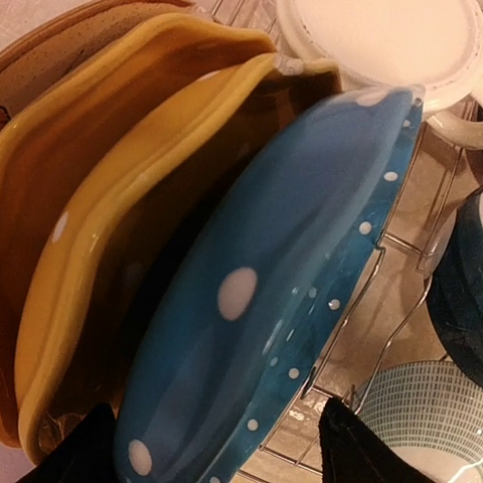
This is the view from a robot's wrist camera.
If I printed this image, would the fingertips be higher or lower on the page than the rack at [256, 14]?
Lower
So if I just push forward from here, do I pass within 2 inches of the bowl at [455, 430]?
No
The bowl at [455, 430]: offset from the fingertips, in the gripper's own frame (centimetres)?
Right by 11 centimetres; down by 4 centimetres; forward by 1 centimetre
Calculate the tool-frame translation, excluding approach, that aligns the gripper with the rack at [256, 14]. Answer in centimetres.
Right by 3 centimetres; up by 14 centimetres
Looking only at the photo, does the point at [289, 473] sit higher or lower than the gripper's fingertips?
Lower
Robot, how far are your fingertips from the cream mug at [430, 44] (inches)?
Approx. 6 inches
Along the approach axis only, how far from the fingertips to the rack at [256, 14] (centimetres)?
Approx. 23 centimetres
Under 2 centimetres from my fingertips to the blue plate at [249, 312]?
No
